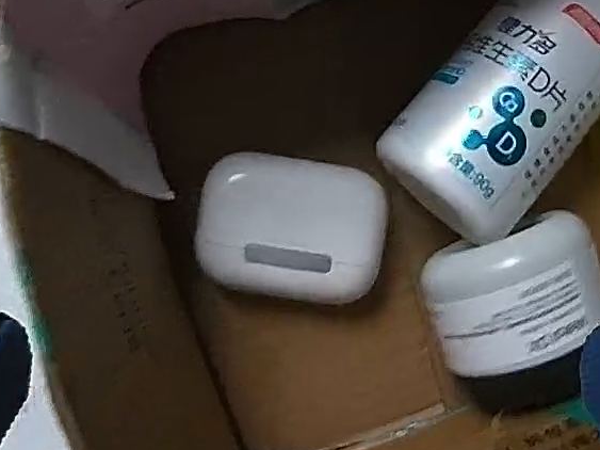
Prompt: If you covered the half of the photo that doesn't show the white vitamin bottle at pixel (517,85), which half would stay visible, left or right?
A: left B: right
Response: B

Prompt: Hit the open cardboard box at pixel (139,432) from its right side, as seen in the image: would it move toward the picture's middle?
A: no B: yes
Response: A

